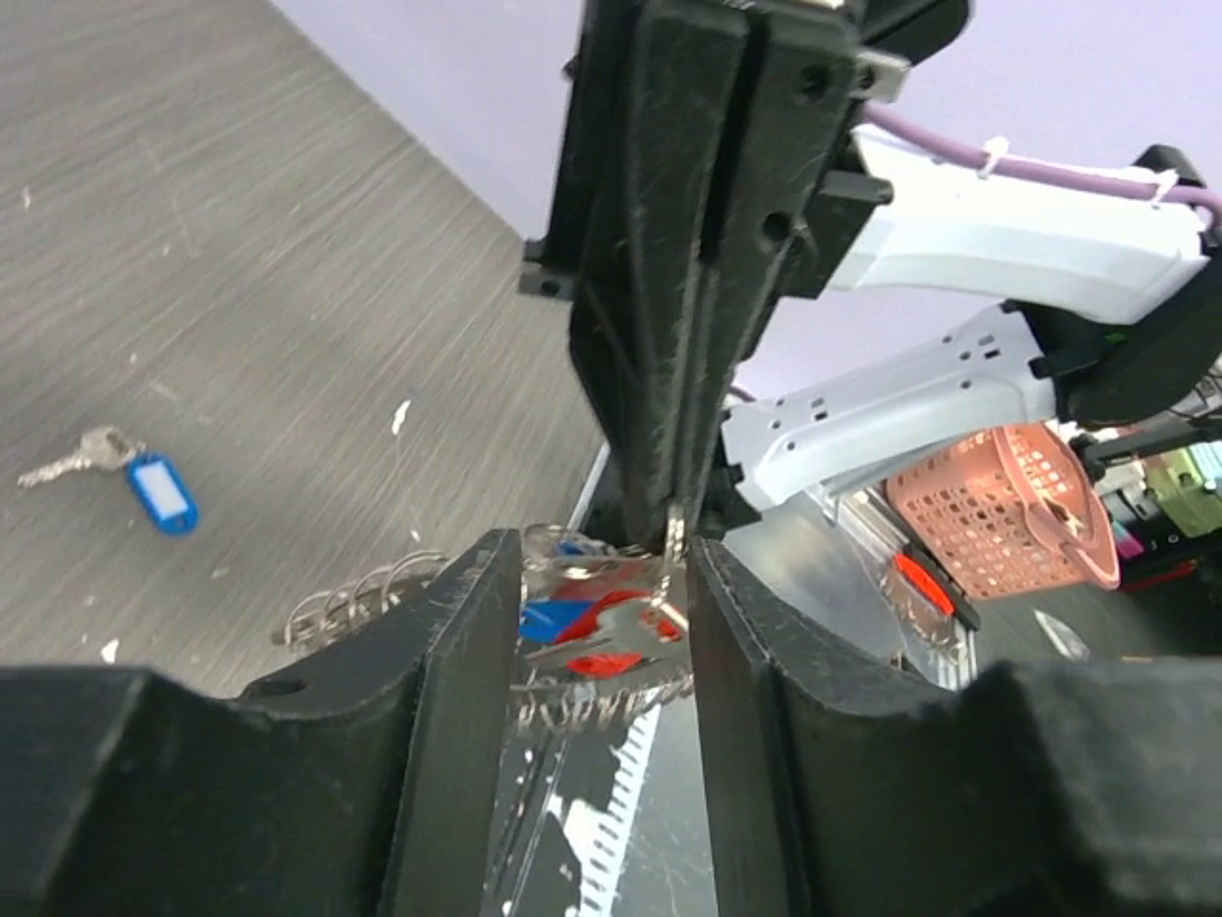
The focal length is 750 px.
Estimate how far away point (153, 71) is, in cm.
53.4
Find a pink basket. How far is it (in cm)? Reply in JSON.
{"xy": [1007, 511], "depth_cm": 91.8}
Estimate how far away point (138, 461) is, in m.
0.404
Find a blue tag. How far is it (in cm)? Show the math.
Position in the image: (167, 501)
Endpoints: (139, 455), (186, 534)
Size in pixels = sqrt((186 - 139)^2 + (534 - 455)^2) = 92 px
Real size ≈ 5.0 cm
Distance from the camera = focal length * real size / size in pixels = 750 * 5.0 / 92 = 40.8 cm
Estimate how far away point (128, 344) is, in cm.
43.2
